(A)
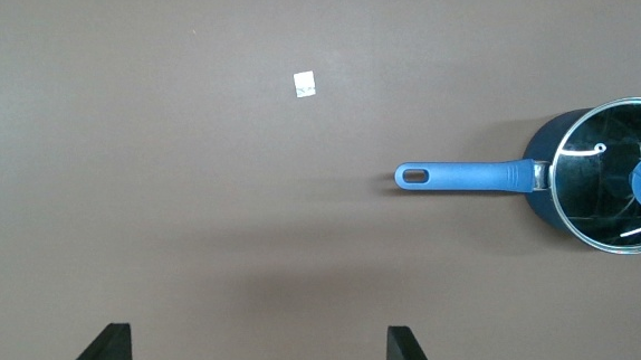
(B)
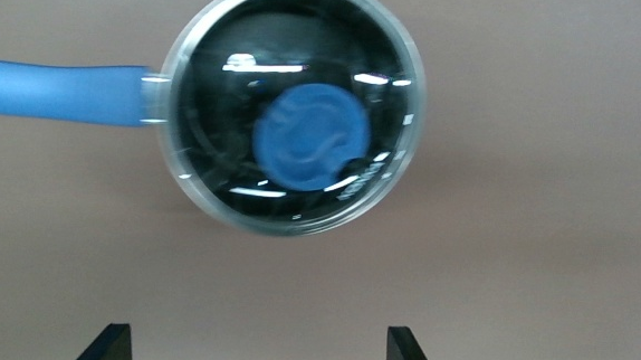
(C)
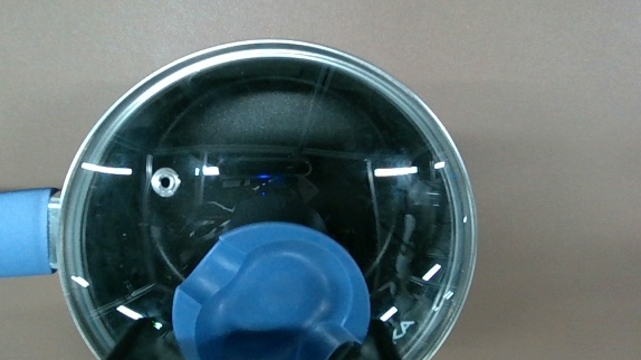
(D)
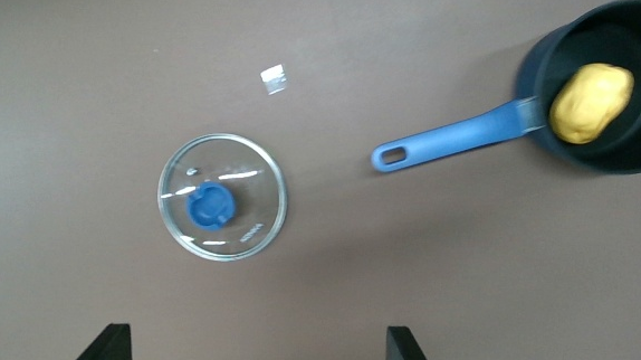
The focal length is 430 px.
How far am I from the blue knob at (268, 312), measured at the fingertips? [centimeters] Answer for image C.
That's about 3.4 centimetres.
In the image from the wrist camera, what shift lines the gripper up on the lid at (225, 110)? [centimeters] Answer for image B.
Slide 3.0 centimetres left and 9.0 centimetres up.
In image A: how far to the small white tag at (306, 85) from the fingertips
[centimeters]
Roughly 43.4 centimetres.
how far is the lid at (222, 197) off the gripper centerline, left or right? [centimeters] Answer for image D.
7.1 centimetres left, more or less.
